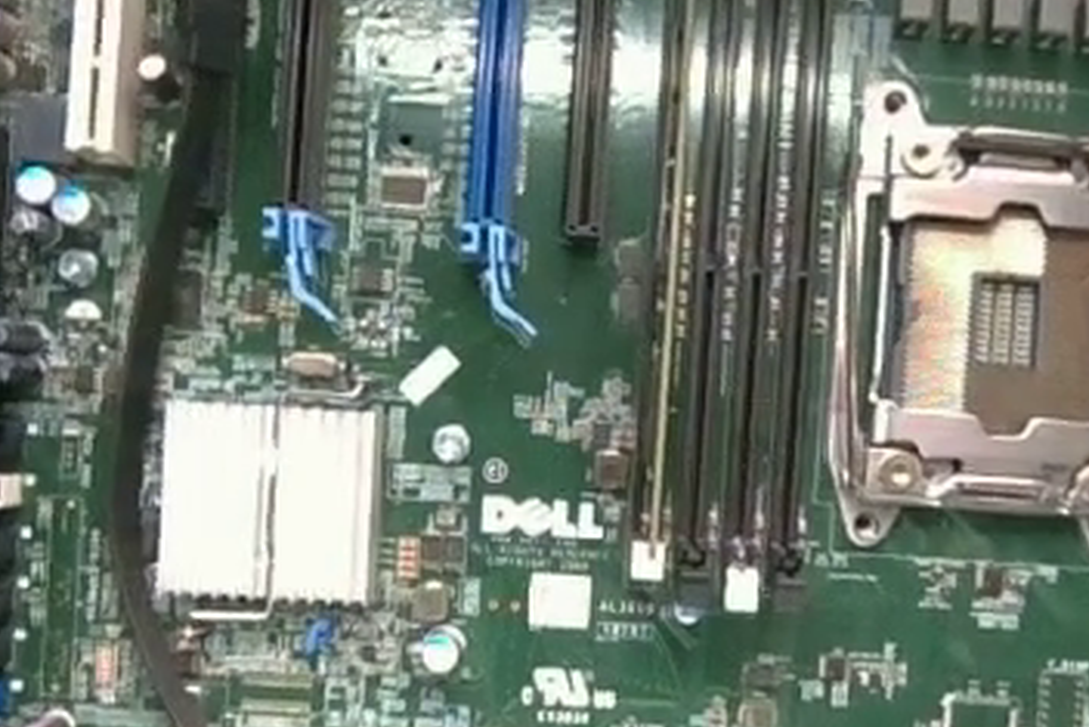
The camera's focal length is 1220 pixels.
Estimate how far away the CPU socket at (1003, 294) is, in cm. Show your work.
Physical size ≈ 8.4 cm
Edges: (993, 509), (1012, 132)
Apparent size = sqrt((1012 - 993)^2 + (509 - 132)^2) = 377 px
Distance from the camera = focal length * physical size / apparent size = 1220 * 8.4 / 377 = 27.2 cm
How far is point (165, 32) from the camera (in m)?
0.26
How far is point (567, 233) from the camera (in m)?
0.26
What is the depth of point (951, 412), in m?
0.27
